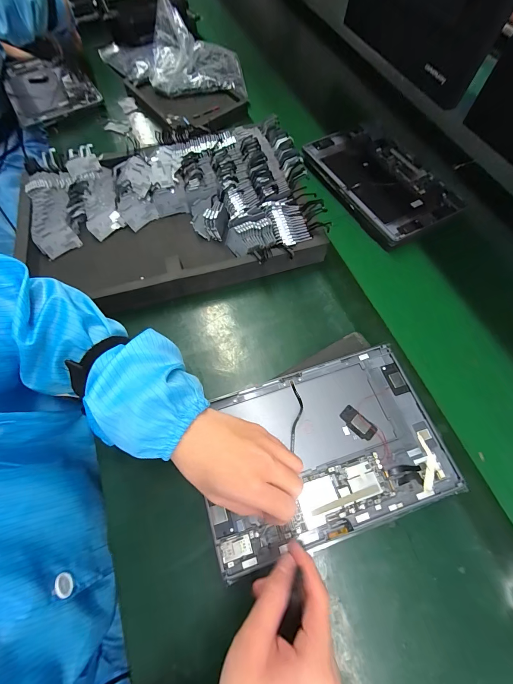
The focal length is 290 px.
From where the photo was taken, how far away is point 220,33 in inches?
30.64

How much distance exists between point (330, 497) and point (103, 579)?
10.18 inches

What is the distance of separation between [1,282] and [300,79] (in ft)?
2.941

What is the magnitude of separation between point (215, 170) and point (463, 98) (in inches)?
18.43

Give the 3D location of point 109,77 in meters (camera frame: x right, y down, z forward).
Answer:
(-0.338, -0.605, 0.660)

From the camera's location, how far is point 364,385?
339 mm

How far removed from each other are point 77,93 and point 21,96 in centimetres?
12.2

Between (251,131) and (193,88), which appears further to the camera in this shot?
(193,88)

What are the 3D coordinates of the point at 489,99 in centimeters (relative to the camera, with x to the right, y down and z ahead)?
(37.3, -38.8, 46.1)

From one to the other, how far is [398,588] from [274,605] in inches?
5.64

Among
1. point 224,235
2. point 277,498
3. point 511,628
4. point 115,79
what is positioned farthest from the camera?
point 115,79

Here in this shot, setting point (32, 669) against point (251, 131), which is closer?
point (32, 669)

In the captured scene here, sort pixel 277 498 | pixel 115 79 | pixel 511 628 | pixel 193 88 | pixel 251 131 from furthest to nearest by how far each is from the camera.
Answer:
pixel 115 79
pixel 193 88
pixel 251 131
pixel 511 628
pixel 277 498

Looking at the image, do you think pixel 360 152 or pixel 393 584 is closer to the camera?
pixel 393 584

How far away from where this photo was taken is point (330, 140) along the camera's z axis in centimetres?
52.7

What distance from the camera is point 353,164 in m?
0.508

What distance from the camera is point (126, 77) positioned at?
2.029 ft

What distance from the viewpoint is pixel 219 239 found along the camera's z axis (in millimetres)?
427

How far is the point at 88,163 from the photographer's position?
47.3 centimetres

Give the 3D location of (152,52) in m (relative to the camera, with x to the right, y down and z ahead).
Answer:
(-0.222, -0.618, 0.616)

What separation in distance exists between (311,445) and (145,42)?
91.5 cm

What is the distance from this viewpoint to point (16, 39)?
1.541 ft

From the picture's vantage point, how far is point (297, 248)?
0.394 meters
